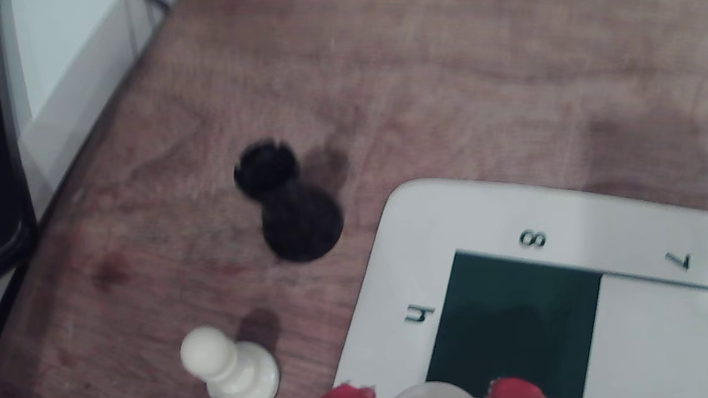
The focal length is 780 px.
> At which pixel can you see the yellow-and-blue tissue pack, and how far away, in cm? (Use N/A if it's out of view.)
N/A
> How far apart, point to point, are the surface at (489, 316) and the surface at (126, 137), in cm? Number only.
13.1
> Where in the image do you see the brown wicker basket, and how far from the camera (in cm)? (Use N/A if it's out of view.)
N/A
> Locate the black rook with one point. (Use N/A if it's out of view.)
(291, 204)
